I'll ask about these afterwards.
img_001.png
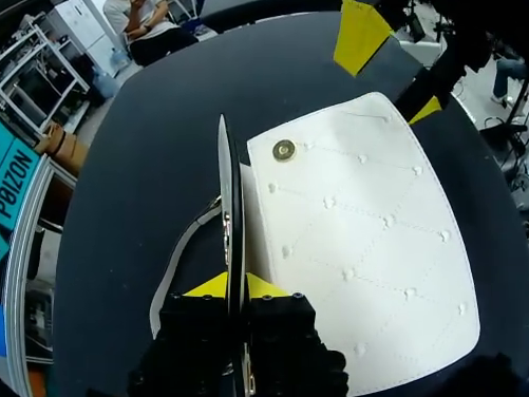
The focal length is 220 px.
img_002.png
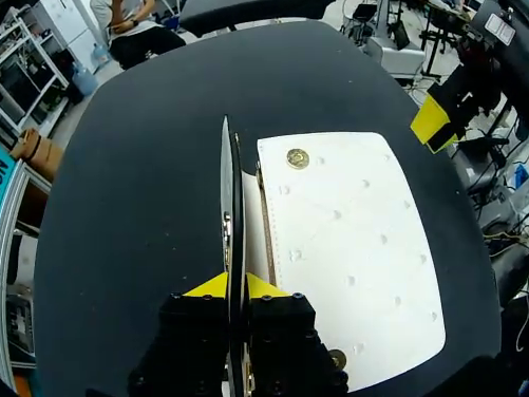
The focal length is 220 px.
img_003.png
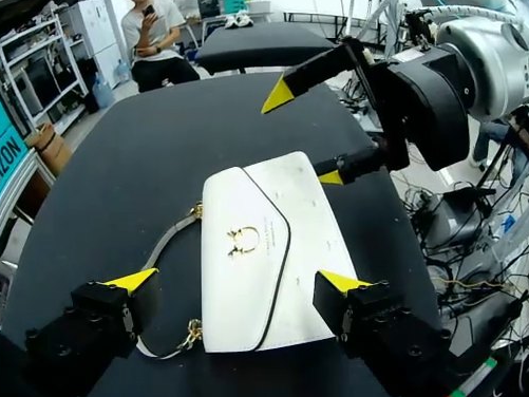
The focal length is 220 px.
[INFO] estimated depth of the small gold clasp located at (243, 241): 198 millimeters
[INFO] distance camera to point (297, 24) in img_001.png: 420 millimeters
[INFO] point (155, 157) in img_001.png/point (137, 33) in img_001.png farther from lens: Point (137, 33) in img_001.png
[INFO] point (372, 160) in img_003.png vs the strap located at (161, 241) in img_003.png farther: The strap located at (161, 241) in img_003.png
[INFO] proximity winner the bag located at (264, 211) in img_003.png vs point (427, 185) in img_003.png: The bag located at (264, 211) in img_003.png
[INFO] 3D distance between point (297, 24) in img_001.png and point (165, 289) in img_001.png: 591 millimeters
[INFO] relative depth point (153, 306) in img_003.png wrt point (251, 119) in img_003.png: -341 millimeters
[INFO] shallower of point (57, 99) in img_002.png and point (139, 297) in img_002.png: Point (139, 297) in img_002.png
